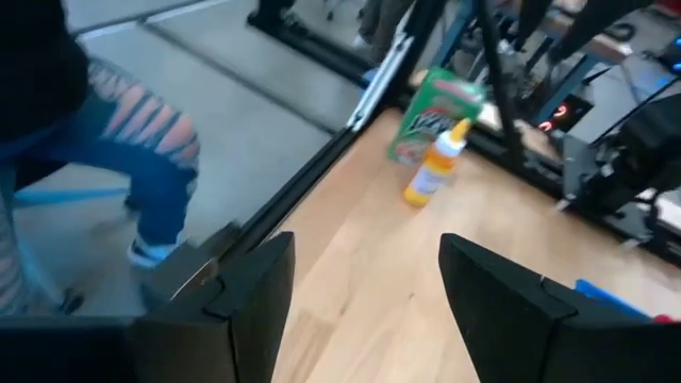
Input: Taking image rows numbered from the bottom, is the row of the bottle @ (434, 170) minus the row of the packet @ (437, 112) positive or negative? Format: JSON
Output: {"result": "negative"}
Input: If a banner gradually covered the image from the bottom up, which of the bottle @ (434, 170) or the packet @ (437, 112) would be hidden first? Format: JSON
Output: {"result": "the bottle"}
